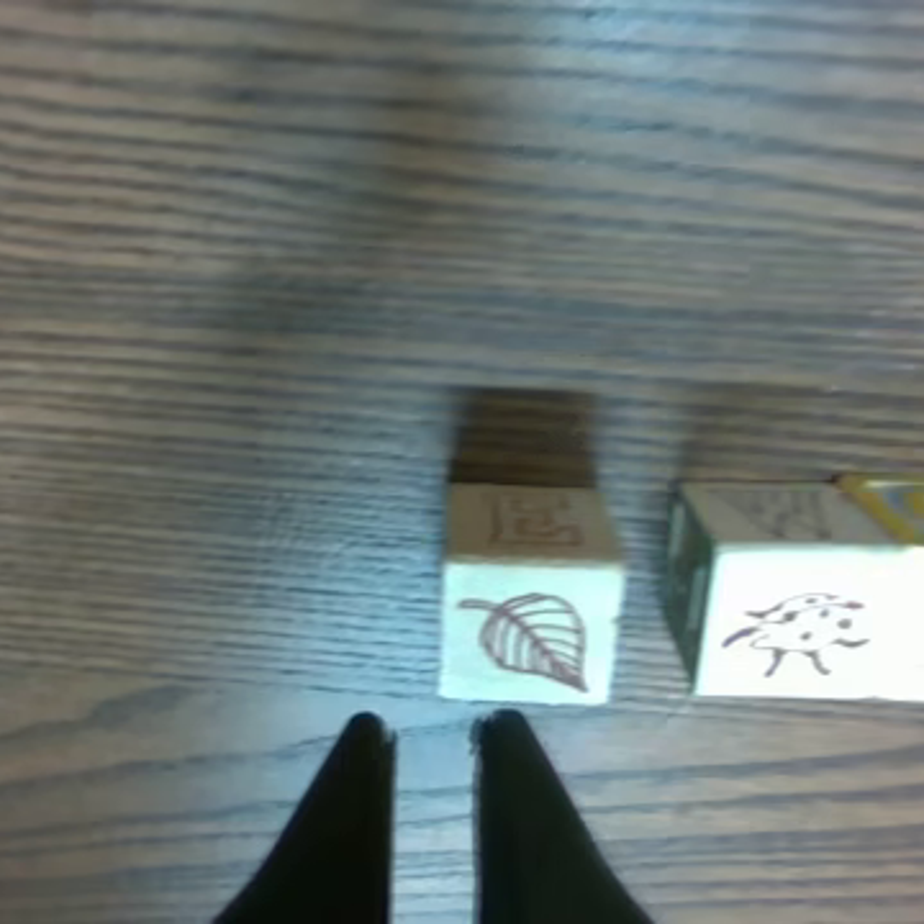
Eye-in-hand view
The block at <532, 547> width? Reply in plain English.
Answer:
29 millimetres wide.
